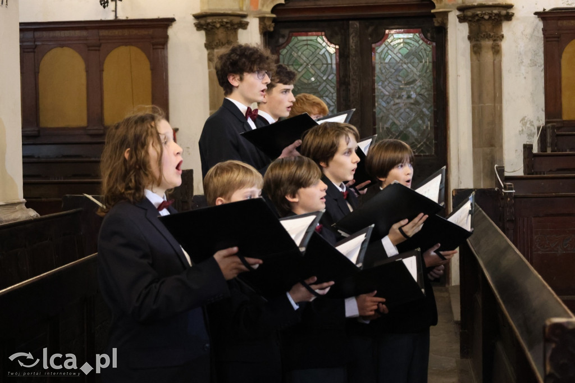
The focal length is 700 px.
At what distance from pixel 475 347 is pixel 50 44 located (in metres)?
6.38

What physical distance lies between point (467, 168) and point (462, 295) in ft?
11.8

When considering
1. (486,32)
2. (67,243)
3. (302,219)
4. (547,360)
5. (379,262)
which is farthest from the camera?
(486,32)

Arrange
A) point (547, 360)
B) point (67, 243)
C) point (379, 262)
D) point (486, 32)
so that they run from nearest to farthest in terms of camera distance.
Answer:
1. point (547, 360)
2. point (379, 262)
3. point (67, 243)
4. point (486, 32)

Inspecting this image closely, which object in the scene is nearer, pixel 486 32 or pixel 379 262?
pixel 379 262

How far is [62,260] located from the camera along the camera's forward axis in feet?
15.8

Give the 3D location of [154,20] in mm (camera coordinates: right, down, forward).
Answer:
(-1527, -1958, 7957)

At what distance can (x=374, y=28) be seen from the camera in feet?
26.6

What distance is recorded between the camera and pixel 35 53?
8.20m

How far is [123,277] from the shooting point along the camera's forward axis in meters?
1.72

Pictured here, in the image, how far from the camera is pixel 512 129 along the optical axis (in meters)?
7.75

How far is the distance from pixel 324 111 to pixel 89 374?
1.90m

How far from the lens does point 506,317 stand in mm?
2061

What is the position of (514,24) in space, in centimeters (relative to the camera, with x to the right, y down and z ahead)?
(249, -183, 762)

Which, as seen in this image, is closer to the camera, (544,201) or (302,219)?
(302,219)

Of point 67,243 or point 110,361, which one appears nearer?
point 110,361

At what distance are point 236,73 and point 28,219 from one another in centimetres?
211

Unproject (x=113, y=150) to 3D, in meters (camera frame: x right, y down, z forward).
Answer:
(-0.47, -0.11, 1.88)

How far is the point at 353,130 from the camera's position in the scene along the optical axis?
2.85 metres

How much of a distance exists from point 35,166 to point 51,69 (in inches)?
51.7

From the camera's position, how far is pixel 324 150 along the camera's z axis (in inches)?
108

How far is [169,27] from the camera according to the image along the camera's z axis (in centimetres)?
802

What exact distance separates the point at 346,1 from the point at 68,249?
4596 mm
